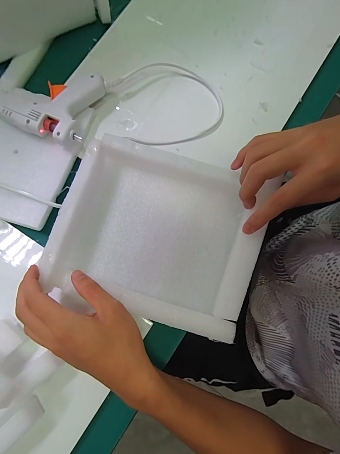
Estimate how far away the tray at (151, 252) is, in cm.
27.5
